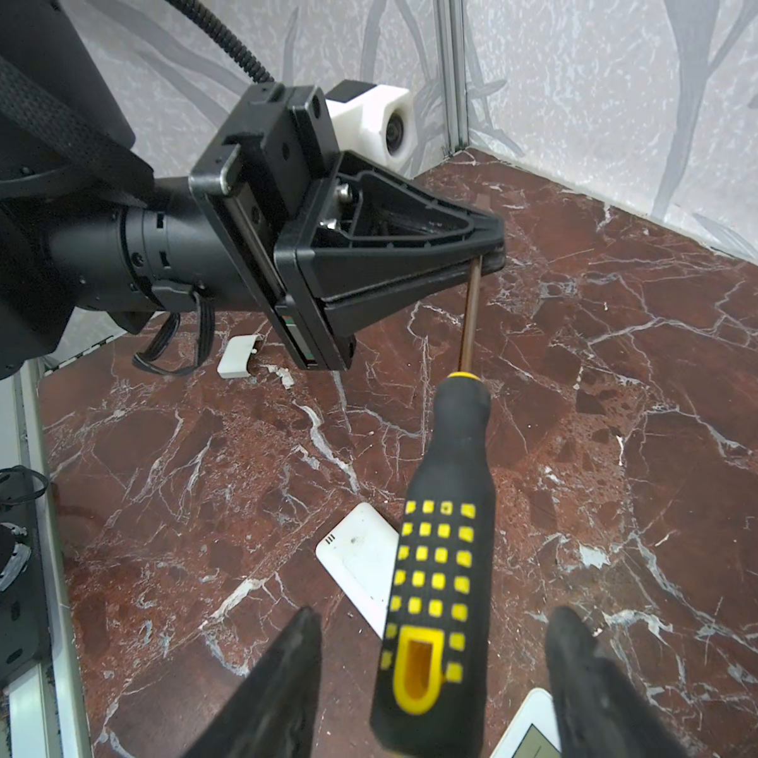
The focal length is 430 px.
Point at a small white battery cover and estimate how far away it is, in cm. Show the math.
Position in the image: (237, 354)
Endpoints: (230, 378), (247, 335)
Span in the image = √((247 − 230)² + (378 − 335)²) = 46 px
True span ≈ 5.4 cm
Depth = focal length × true span / span in the image = 430 × 5.4 / 46 = 50.5 cm
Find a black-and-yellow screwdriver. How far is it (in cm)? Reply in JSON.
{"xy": [438, 558], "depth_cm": 8.7}
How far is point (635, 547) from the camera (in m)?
0.311
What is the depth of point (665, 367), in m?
0.403
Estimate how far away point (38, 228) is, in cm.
17.9
